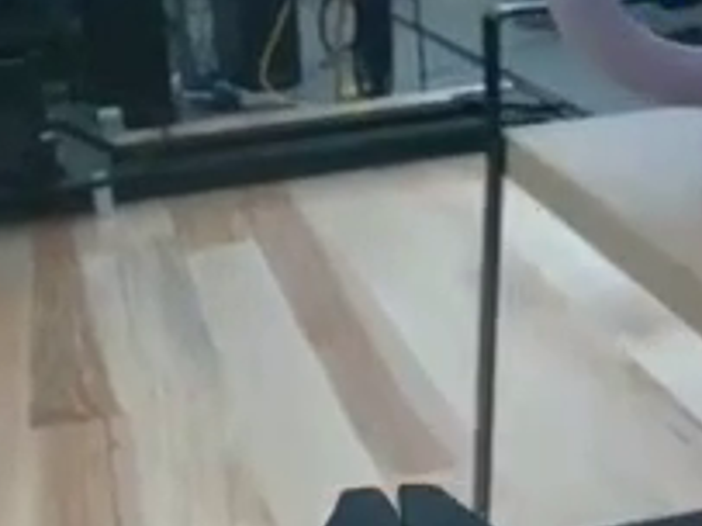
From where the picture was taken, the spot at pixel 492,205 is about 324 millimetres away.
The spot at pixel 285,171 is at a depth of 777 millimetres.
The camera is separated from the spot at pixel 510,437 by 447 millimetres.
